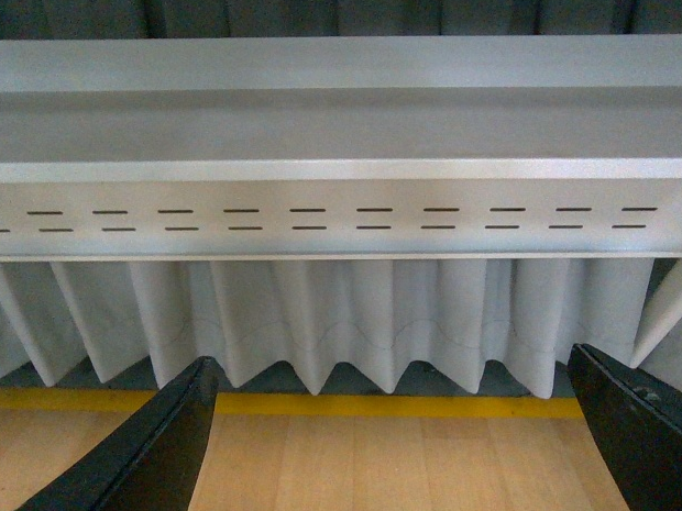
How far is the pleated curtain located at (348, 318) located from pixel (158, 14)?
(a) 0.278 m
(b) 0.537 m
(b) 0.537 m
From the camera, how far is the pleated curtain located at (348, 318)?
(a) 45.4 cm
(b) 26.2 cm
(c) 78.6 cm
(c) 78.6 cm
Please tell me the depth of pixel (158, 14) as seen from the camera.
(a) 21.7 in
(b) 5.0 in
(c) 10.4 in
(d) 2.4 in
(a) 21.7 in
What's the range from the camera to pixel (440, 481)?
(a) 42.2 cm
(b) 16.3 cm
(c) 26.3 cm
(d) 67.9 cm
(d) 67.9 cm
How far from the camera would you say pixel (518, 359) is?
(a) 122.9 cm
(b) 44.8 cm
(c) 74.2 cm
(c) 74.2 cm
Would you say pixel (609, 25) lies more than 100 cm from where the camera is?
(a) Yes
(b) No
(b) No
